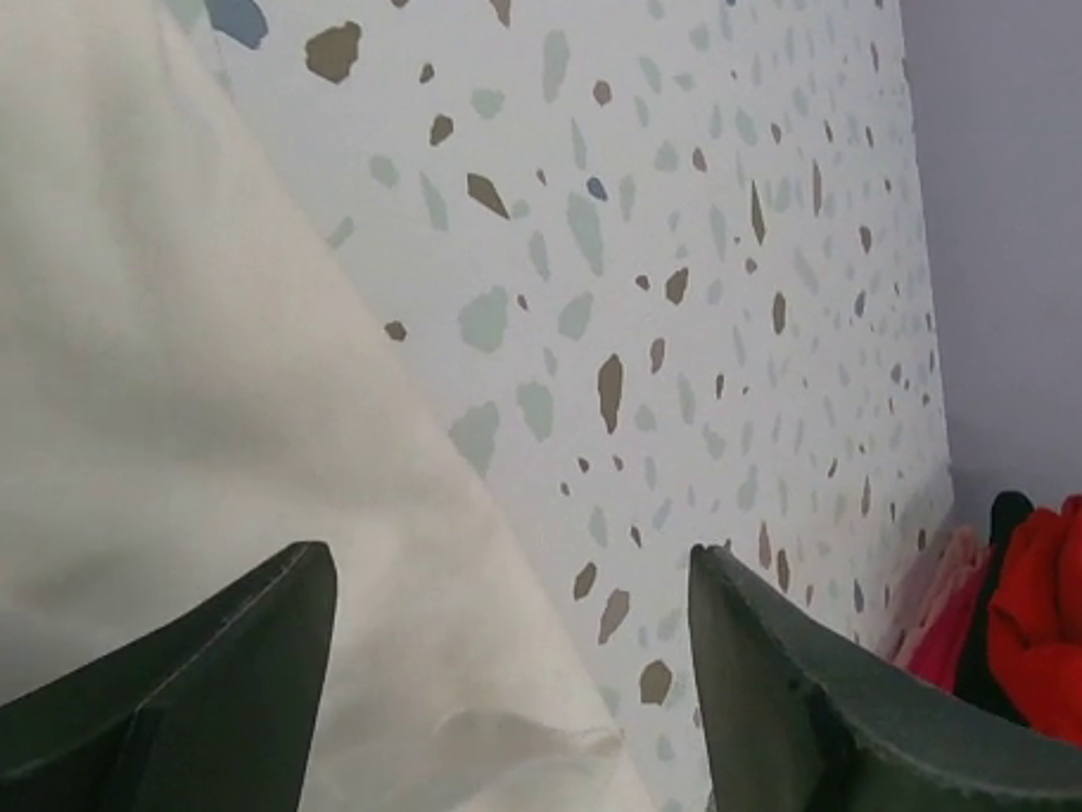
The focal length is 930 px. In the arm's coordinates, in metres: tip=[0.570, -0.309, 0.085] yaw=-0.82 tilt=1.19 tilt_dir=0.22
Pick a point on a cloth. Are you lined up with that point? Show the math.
Cloth: pixel (86, 373)
Going straight down, the gripper lands at: (258, 543)
Gap right in the image ≈ -0.036 m
Gap up in the image ≈ 0.031 m
Image right, in the arm's axes = (cos(yaw), sin(yaw)) = (cos(-0.82), sin(-0.82)) = (0.682, -0.731)
Image up, in the arm's axes = (-sin(yaw), cos(yaw)) = (0.731, 0.682)
Move = gap right · image right + gap up · image up = -0.036 · (0.682, -0.731) + 0.031 · (0.731, 0.682) = (-0.002, 0.047) m
New position = tip + move = (0.570, -0.309) + (-0.002, 0.047) = (0.568, -0.262) m
Distance to move = √((-0.002)² + 0.047²) = 0.047 m
Lined up (within 0.02 m)? 0.047 ≥ 0.02, so no
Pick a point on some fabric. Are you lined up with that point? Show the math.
Fabric: pixel (1061, 661)
Going straight down, the gripper lands at: (258, 543)
Gap right in the image ≈ 0.409 m
Gap up in the image ≈ -0.074 m
Image right, in the arm's axes = (cos(yaw), sin(yaw)) = (cos(-0.82), sin(-0.82)) = (0.682, -0.731)
Image up, in the arm's axes = (-sin(yaw), cos(yaw)) = (0.731, 0.682)
Move = gap right · image right + gap up · image up = 0.409 · (0.682, -0.731) + (-0.074) · (0.731, 0.682) = (0.225, -0.349) m
New position = tip + move = (0.570, -0.309) + (0.225, -0.349) = (0.795, -0.658) m
Distance to move = √(0.225² + (-0.349)²) = 0.415 m
Lined up (within 0.02 m)? 0.415 ≥ 0.02, so no
